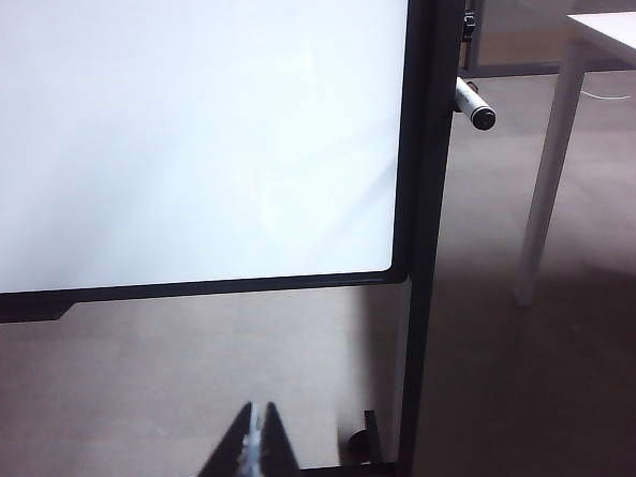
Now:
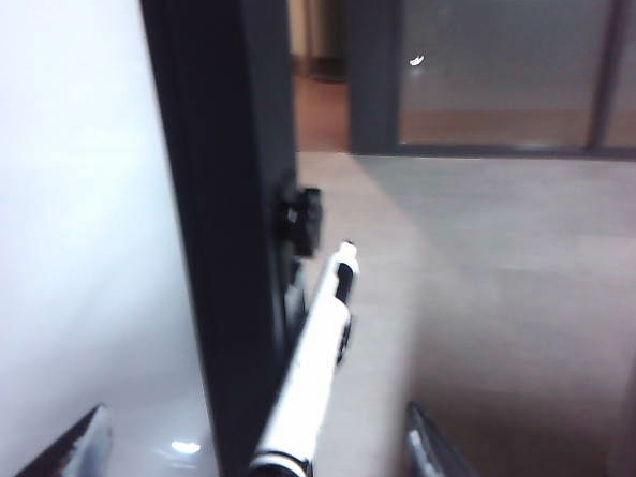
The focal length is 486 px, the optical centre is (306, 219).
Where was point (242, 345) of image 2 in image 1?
[438, 87]
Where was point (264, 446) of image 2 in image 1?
[475, 106]
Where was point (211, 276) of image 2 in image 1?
[429, 52]
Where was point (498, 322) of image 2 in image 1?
hidden
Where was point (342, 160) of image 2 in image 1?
hidden
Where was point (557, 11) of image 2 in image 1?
out of view
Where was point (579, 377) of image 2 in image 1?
[483, 241]
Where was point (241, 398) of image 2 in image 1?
[431, 118]
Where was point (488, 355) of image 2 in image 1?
hidden
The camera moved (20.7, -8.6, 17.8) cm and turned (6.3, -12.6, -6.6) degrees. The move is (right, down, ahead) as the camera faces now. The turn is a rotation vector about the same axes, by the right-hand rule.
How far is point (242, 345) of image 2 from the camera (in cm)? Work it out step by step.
In image 1: (438, 87)
Lens distortion: small
With the camera's turn undone = (438, 87) rotated by (-6.3, 12.6, 6.6) degrees = (570, 157)
Parallax in x = 570 - 242 = 328 px
Pixels from centre = 570 - 306 = 264 px
Depth = (focal length × move right - pixels from centre × move ahead) / parallax = (486 × 20.7 - 264 × 17.8) / 328 = (10060.2 - 4699.2) / 328 = 5361 / 328 = 16.3 cm
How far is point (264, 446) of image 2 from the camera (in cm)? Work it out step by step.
In image 1: (475, 106)
Lens distortion: small
With the camera's turn undone = (475, 106) rotated by (-6.3, 12.6, 6.6) degrees = (613, 180)
Parallax in x = 613 - 264 = 349 px
Pixels from centre = 613 - 306 = 307 px
Depth = (focal length × move right - pixels from centre × move ahead) / parallax = (486 × 20.7 - 307 × 17.8) / 349 = (10060.2 - 5464.6) / 349 = 4595.6 / 349 = 13.2 cm
